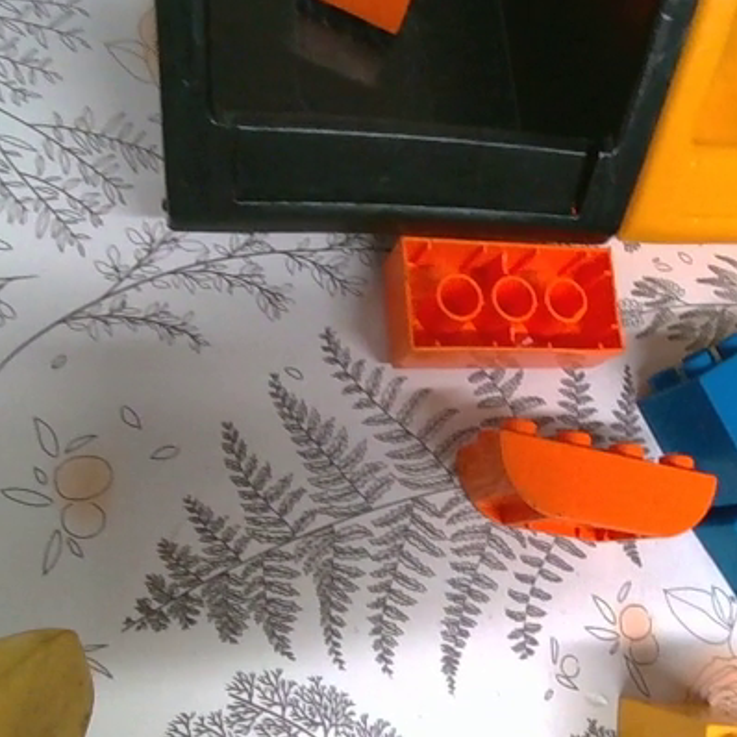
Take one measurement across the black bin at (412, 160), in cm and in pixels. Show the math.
Real span ≈ 11.8 cm
Edges: (163, 94), (665, 94)
Apparent span = 665 - 163 = 502 px
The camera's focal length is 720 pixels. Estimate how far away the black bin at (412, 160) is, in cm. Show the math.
Depth = focal length * real span / apparent span = 720 * 11.8 / 502 = 16.9 cm
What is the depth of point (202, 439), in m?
0.185
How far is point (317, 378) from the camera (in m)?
0.198
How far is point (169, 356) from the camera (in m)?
0.187
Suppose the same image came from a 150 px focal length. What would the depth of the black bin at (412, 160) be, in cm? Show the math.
Depth = focal length * real span / apparent span = 150 * 11.8 / 502 = 3.5 cm
